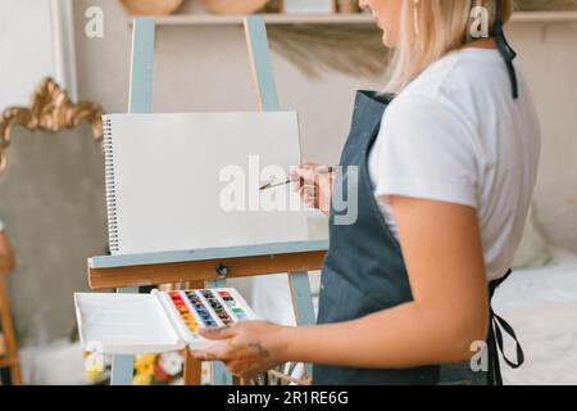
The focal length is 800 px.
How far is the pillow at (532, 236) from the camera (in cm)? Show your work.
Endpoints: (533, 205), (513, 269)
Physical size ≈ 25.9 cm
Size in the image = √((533 - 513)² + (269 - 205)²) = 67 px
Depth = focal length · physical size / size in the image = 800 · 25.9 / 67 = 309.3 cm
